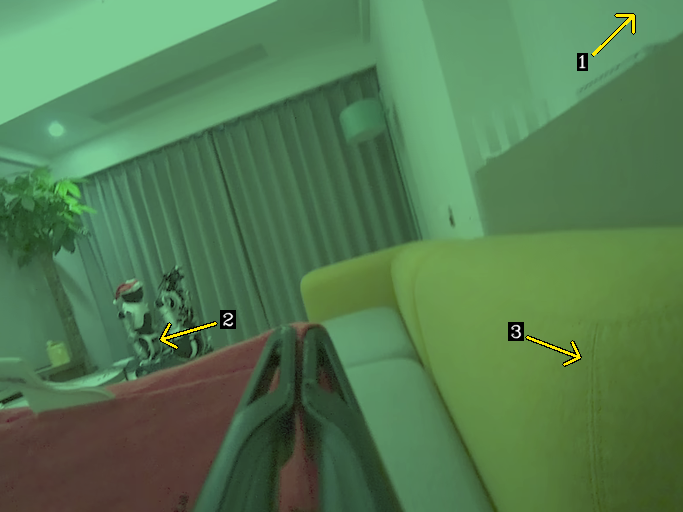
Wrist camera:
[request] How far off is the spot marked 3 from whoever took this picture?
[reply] 0.34 m
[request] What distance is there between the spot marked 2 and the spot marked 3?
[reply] 3.57 m
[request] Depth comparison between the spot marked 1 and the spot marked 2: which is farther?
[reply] the spot marked 2
